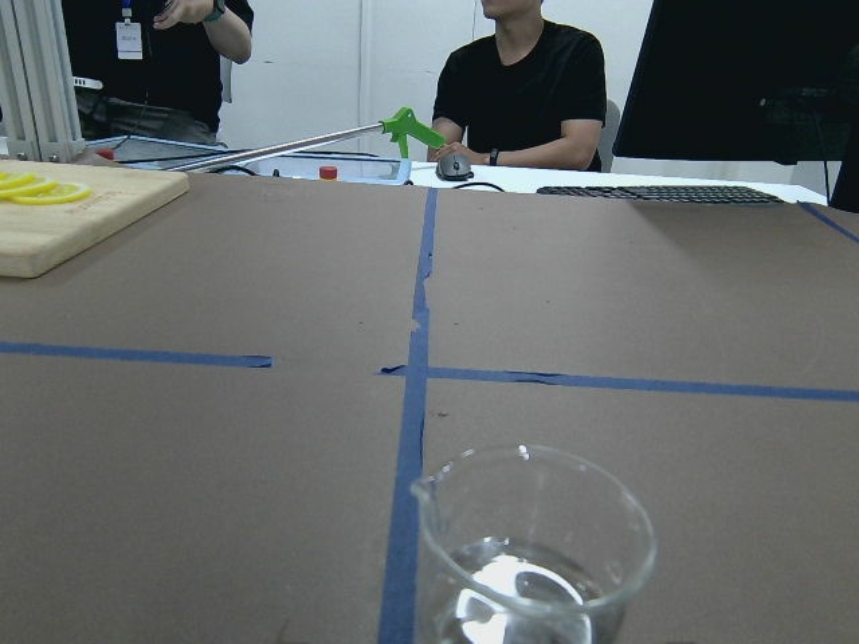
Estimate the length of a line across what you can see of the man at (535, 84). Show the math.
Actual size ≈ 44.2 cm
Opposite edges: (440, 76), (604, 90)
Size in the image = √((604 - 440)² + (90 - 76)²) = 165 px
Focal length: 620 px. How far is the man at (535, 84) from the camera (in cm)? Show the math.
Distance = focal length × actual size / size in the image = 620 × 44.2 / 165 = 166.1 cm
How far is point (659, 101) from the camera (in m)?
0.691
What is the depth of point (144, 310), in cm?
35.5
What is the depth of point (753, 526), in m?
0.225
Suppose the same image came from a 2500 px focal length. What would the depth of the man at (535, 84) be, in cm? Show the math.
Distance = focal length × actual size / size in the image = 2500 × 44.2 / 165 = 669.7 cm
